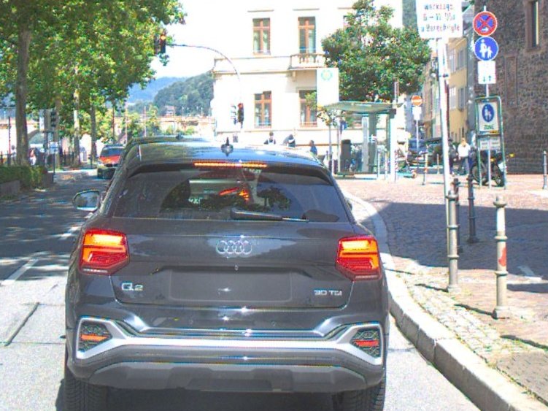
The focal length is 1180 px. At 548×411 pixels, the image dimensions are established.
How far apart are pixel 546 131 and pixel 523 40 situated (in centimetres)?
437

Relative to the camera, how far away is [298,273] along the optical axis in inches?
235

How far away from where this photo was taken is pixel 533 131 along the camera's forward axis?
1996 inches

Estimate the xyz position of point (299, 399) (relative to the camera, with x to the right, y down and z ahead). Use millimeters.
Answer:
(145, 1093, 7047)

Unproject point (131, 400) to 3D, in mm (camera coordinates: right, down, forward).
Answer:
(-722, 940, 5983)

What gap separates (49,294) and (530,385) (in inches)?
242

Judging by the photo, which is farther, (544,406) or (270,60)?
(270,60)

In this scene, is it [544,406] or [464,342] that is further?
[464,342]

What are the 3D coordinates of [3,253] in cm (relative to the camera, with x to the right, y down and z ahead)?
(-381, 65, 1643)

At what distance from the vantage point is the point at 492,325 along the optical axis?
893 centimetres

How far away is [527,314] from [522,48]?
43453mm

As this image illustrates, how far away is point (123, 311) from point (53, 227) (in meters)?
16.0

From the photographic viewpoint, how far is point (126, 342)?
19.4 ft

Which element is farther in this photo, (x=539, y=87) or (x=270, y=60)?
(x=270, y=60)

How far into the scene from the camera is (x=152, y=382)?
598cm

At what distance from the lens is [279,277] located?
6209 millimetres

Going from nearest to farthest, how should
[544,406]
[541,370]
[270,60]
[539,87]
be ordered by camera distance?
1. [544,406]
2. [541,370]
3. [539,87]
4. [270,60]

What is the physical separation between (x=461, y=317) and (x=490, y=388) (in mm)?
2039

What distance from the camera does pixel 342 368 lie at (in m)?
6.03

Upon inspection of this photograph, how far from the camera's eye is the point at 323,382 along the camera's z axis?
6130mm

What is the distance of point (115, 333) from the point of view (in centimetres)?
601

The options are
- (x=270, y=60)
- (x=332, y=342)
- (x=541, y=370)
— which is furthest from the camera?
(x=270, y=60)

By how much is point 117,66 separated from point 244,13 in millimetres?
8676
